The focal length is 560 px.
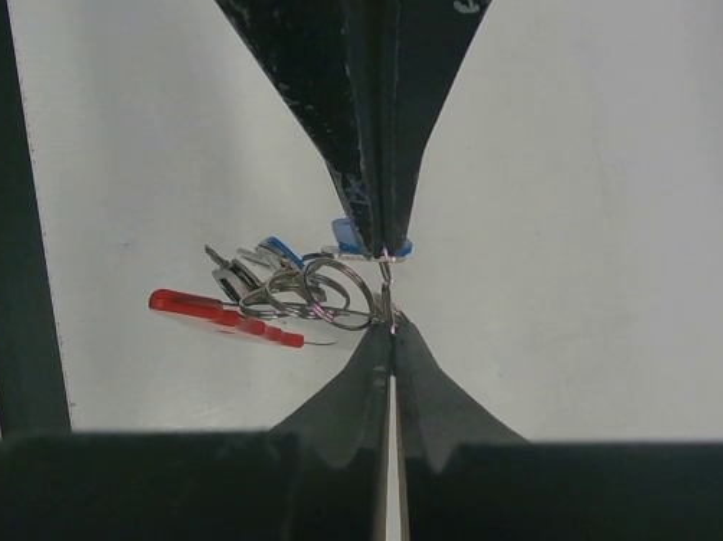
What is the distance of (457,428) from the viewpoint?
0.265 ft

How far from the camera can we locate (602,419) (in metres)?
0.477

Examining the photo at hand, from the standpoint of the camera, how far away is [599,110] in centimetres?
50.4

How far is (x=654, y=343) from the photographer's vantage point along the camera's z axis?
50.7 centimetres

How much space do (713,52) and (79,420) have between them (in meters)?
0.672

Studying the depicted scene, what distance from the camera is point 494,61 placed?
0.464 meters

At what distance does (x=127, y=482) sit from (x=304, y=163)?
0.375 m

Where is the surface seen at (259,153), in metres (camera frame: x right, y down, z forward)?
(-0.068, -0.079, 0.385)

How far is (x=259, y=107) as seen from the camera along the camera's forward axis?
0.388 meters

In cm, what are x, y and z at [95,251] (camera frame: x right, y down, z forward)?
(-15.8, -1.2, 34.4)

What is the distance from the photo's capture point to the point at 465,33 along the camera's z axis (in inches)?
3.72

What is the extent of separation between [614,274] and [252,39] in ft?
1.569

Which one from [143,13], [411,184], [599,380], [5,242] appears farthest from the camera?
[599,380]

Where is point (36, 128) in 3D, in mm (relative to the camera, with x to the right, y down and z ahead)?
(-189, -83, 339)

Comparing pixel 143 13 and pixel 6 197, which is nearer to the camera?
pixel 6 197

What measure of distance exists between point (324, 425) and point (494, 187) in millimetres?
398

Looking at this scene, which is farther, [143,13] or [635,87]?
[635,87]

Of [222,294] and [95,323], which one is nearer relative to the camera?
[95,323]

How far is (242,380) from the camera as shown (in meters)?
0.369

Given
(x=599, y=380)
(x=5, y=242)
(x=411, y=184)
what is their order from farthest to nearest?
(x=599, y=380), (x=5, y=242), (x=411, y=184)

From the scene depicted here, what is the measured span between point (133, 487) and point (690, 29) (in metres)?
0.691

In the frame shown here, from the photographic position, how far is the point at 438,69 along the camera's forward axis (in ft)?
0.330

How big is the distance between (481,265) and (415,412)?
1.202 ft
